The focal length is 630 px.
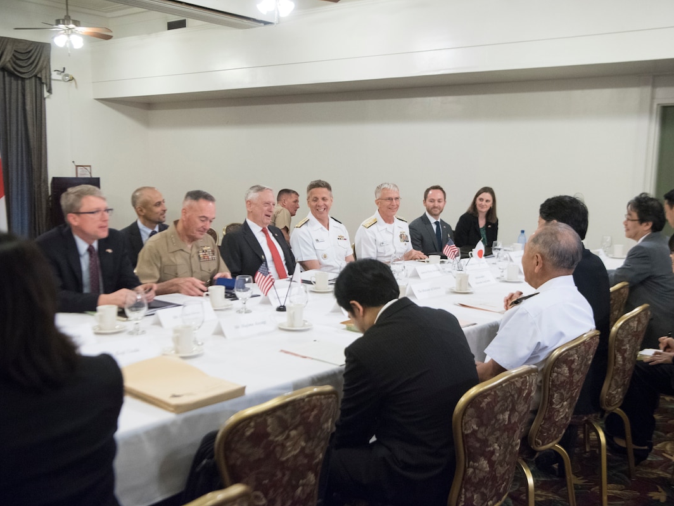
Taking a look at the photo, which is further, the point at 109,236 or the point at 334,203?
the point at 334,203

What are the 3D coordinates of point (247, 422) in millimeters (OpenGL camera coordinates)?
(-227, -432, -1598)

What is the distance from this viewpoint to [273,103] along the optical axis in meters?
9.35

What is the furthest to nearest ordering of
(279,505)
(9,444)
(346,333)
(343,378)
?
(346,333) > (343,378) > (279,505) > (9,444)

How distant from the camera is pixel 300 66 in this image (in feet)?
25.7

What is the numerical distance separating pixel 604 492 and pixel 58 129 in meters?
9.28

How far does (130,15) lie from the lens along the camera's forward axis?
32.5 feet

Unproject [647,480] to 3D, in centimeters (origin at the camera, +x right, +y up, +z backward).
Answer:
(164, -120, -330)

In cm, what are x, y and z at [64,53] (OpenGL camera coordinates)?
(-420, 307, -966)

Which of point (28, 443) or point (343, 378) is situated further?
point (343, 378)

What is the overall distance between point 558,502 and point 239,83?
6.93 metres

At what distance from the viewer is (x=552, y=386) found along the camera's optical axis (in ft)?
7.84

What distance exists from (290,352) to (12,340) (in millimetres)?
1363

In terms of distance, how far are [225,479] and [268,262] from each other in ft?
9.92

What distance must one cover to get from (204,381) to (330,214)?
688 centimetres

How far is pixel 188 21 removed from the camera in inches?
363

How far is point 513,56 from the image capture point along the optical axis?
6.37 metres

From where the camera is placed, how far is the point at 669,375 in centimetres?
337

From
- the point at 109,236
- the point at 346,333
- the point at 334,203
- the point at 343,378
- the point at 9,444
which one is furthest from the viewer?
the point at 334,203

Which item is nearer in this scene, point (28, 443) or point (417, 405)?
point (28, 443)

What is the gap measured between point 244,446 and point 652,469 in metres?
2.76

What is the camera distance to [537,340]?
8.15 ft

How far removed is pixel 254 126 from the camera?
31.6 feet
